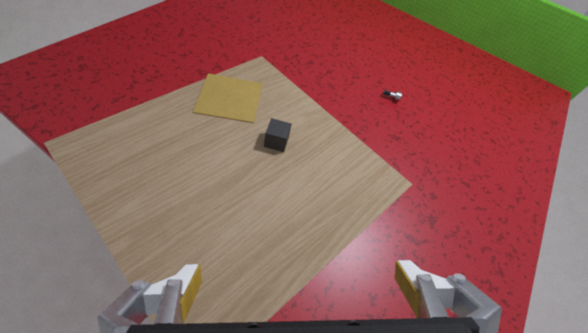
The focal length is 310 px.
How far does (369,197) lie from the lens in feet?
1.492

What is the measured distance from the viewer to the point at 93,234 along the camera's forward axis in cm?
102.0

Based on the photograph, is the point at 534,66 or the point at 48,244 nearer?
the point at 534,66

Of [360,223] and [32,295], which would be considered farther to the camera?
[32,295]

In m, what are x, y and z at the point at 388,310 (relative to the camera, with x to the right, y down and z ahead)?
(0.112, 0.171, 0.366)

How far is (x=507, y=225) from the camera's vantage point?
0.465 m

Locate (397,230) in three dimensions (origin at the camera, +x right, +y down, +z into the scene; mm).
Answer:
(145, 89, 430)

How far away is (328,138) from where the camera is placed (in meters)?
0.510

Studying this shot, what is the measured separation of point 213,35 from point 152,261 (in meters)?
0.462

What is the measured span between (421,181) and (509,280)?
0.565ft

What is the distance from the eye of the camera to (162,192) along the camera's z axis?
16.09 inches

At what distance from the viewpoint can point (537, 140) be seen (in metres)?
0.591

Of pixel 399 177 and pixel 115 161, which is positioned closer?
pixel 115 161

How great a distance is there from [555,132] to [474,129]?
18.4cm

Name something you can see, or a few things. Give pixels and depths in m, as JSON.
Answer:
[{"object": "tile", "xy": [229, 98], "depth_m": 0.525}, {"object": "bolt", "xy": [393, 95], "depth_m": 0.584}, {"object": "cube", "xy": [277, 134], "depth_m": 0.454}]

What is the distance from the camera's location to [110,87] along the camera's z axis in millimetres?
504

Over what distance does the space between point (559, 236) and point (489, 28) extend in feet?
3.529

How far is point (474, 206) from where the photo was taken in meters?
0.476
